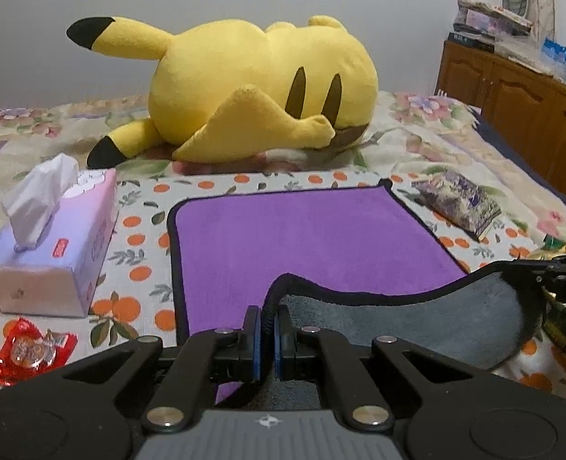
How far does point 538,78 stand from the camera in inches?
41.66

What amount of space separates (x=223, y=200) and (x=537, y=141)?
140.4 centimetres

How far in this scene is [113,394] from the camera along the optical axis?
6.2cm

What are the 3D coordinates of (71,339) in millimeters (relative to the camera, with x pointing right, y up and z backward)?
(-156, -82, -215)

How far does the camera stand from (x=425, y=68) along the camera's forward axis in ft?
5.443

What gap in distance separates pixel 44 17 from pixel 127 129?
119.4 cm

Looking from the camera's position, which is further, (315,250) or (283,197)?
(283,197)

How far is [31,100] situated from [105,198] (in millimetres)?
1463

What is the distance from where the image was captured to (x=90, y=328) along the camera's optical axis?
23.2 cm

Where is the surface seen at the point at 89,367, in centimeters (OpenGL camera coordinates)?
(-4.9, -3.5, -7.3)

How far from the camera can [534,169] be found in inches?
46.37

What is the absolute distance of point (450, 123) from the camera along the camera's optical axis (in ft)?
2.821

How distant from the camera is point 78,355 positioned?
0.211 m

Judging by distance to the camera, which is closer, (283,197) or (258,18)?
(283,197)

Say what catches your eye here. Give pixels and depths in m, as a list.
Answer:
- yellow plush toy [258, 97]: 0.408 m
- tissue box [52, 246]: 0.219 m
- purple towel [304, 237]: 0.357 m
- red candy wrapper [29, 349]: 0.189 m

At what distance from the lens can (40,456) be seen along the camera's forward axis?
3.8cm

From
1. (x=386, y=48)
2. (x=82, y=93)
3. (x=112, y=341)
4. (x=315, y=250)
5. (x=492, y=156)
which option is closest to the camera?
(x=112, y=341)

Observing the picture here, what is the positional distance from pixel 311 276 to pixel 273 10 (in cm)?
144.0
